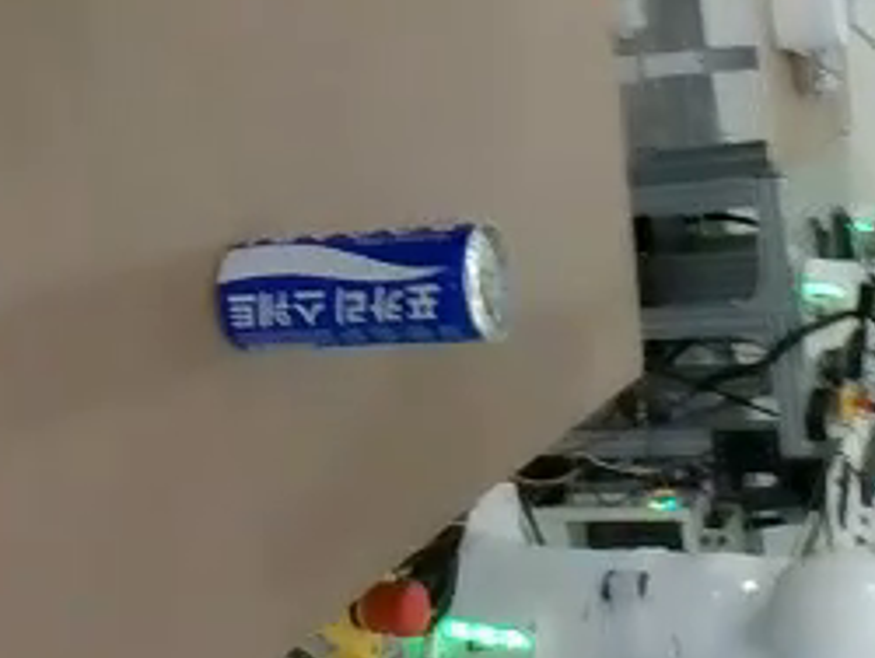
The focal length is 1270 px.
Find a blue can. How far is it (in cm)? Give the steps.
Pixel: (351, 285)
Edge pixels: (359, 232), (364, 344)
Size in the image = sqrt((364 - 359)**2 + (344 - 232)**2) = 112 px
Real size ~ 4.9 cm
Distance from the camera = focal length * real size / size in the image = 1270 * 4.9 / 112 = 55.6 cm
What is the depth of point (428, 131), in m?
0.769
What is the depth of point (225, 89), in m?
0.569
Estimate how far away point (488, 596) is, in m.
1.020
